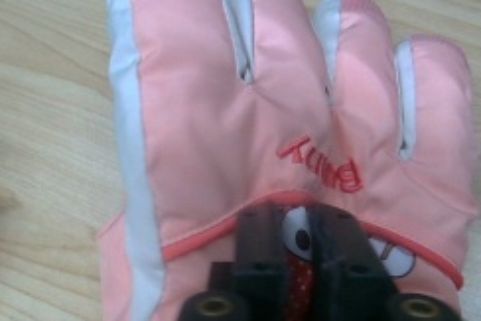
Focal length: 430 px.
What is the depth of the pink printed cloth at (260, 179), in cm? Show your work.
True size ≈ 8.0 cm
Endpoints: (125, 179), (470, 179)
Size in pixels = 470 - 125 = 345 px
Distance from the camera = focal length × true size / size in pixels = 430 × 8.0 / 345 = 10.0 cm
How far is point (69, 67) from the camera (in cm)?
16.7
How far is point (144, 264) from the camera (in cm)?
9.2
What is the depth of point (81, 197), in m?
0.143
